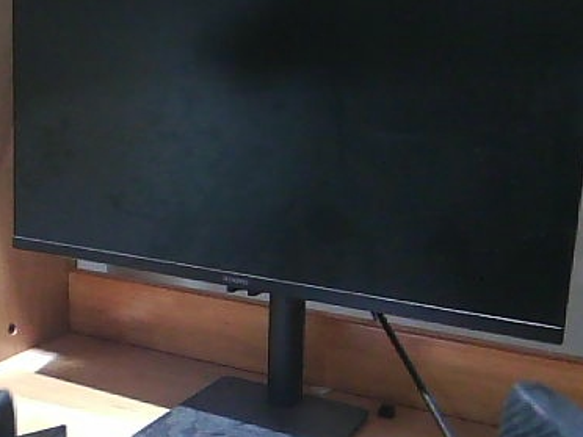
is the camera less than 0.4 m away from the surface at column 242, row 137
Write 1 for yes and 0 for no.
0
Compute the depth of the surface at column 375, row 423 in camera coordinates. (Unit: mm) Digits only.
764
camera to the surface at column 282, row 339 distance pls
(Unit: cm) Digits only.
76
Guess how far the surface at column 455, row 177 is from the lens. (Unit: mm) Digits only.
588
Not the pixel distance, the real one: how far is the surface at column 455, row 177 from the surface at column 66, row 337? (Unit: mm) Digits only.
590
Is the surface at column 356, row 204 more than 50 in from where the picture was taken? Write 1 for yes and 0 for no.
0
